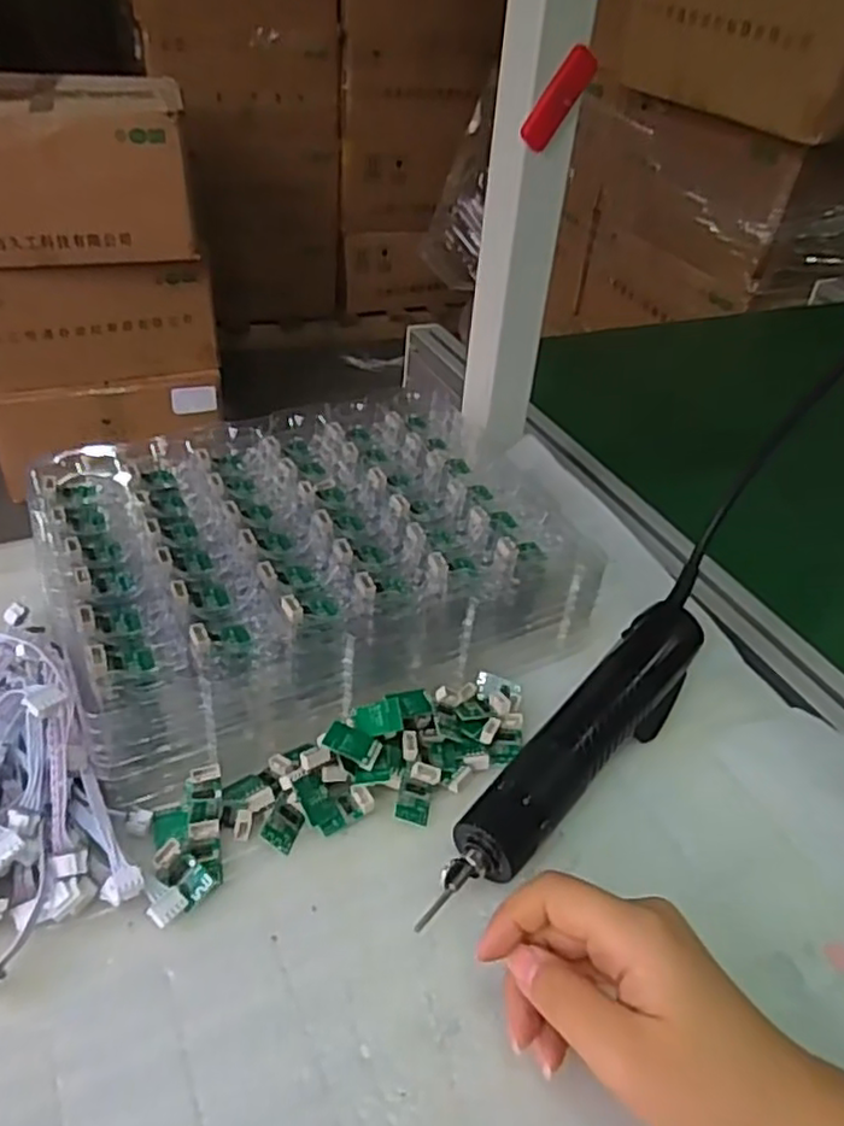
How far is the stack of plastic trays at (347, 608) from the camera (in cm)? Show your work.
Opposite edges: (86, 730), (604, 557)
True span across the line of sight ≈ 32.6 cm
Span in pixels = √((604 - 86)² + (730 - 557)²) = 546 px
Focal length ≈ 770 px
Depth = focal length × true span / span in pixels = 770 × 32.6 / 546 = 46.0 cm
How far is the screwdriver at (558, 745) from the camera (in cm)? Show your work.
Opposite edges: (694, 616), (414, 931)
True span across the line of sight ≈ 21.2 cm
Span in pixels = √((694 - 414)² + (931 - 616)²) = 421 px
Depth = focal length × true span / span in pixels = 770 × 21.2 / 421 = 38.8 cm
